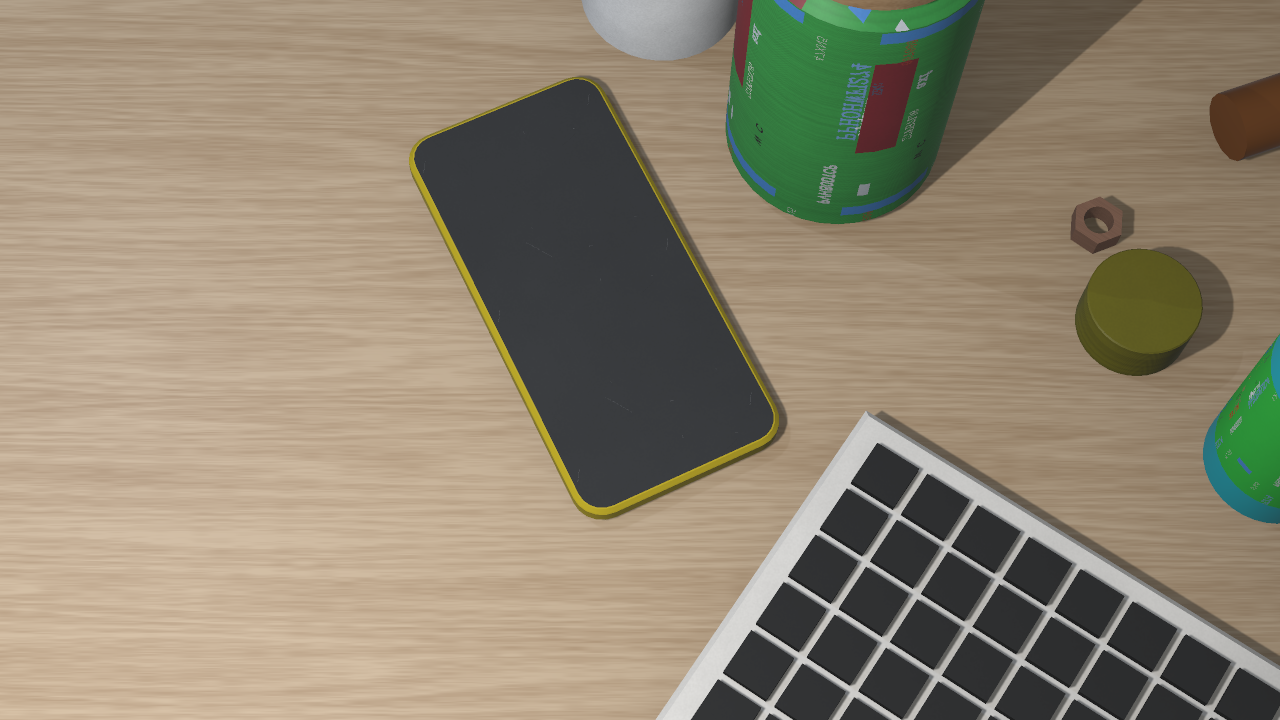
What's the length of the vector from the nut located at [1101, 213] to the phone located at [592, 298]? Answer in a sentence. Going straight from the nut located at [1101, 213] to the phone located at [592, 298] covers 18cm.
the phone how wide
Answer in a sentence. To grasp the phone, the gripper must open about 8cm.
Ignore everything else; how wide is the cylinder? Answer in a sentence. Side to side, the width of the cylinder is about 4cm.
